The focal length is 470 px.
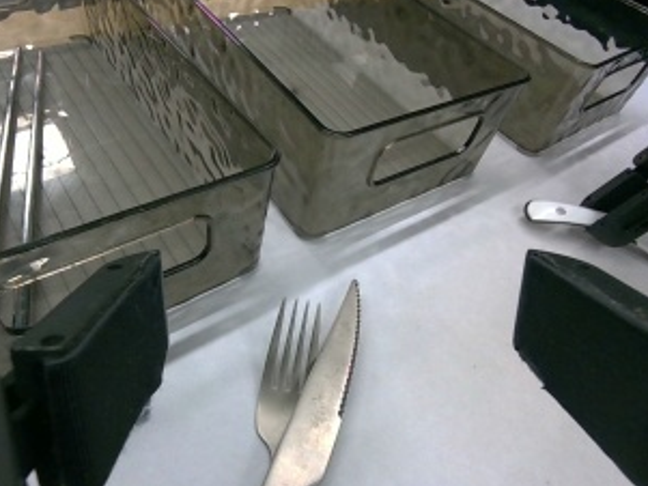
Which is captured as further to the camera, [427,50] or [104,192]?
[427,50]

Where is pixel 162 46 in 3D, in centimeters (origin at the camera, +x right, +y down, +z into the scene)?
(-8.6, -10.5, 24.5)

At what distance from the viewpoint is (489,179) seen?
0.336 meters

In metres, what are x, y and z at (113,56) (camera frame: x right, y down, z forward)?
(-0.150, -0.132, 0.324)

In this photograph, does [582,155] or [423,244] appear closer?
[423,244]

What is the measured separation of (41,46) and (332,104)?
220 millimetres

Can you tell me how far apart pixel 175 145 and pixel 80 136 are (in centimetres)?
6.0

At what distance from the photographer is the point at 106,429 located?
70 millimetres

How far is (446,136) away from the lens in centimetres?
28.2

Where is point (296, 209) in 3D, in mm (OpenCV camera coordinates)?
(-16, -18, 258)

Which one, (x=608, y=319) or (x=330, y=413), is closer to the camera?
(x=608, y=319)

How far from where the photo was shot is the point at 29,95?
300 mm

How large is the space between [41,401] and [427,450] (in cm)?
17.8

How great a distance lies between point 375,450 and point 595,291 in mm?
146

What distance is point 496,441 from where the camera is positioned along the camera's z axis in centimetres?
21.2

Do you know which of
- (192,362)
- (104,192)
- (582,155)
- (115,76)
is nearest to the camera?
(192,362)

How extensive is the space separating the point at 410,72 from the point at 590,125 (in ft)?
0.576

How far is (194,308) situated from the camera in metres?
0.226

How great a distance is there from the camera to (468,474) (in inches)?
7.89

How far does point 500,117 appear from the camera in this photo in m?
0.292

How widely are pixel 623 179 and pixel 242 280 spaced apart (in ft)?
0.805

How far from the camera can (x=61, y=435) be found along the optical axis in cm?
6.3

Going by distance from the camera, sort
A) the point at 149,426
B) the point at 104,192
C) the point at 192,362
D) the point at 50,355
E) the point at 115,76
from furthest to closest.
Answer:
the point at 115,76 > the point at 104,192 > the point at 192,362 > the point at 149,426 > the point at 50,355
